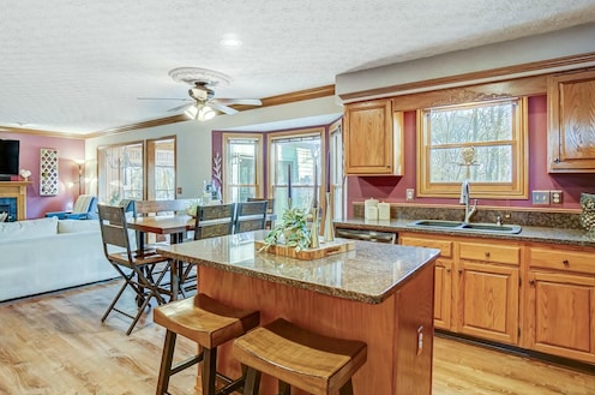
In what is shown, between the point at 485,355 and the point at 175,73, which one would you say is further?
the point at 175,73

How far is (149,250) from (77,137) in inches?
241

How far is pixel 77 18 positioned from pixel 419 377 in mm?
3101

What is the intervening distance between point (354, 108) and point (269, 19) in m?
1.53

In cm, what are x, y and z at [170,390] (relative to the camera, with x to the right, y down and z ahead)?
(-78, 119, 223)

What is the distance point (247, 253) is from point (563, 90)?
2.70m

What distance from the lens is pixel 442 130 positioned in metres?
3.58

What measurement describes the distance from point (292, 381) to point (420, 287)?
84 cm

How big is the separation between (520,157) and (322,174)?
239cm

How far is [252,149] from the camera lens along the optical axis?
19.2ft

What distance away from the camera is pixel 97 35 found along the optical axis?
275 cm

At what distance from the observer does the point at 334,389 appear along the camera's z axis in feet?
4.05

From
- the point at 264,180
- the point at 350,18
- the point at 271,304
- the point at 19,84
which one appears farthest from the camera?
the point at 264,180

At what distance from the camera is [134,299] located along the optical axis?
383 cm

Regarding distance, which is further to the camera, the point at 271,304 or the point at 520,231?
the point at 520,231

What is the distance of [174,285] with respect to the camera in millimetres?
3274

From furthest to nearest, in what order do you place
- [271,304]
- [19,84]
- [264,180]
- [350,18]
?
[264,180] > [19,84] > [350,18] > [271,304]

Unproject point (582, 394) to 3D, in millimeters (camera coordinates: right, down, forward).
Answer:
(1735, 1199, 2320)

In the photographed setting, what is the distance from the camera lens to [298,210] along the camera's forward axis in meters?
1.94

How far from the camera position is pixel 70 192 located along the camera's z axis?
27.2ft

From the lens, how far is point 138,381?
233cm

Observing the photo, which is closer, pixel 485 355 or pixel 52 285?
pixel 485 355

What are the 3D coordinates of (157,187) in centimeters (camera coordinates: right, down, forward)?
(-275, -19, 698)
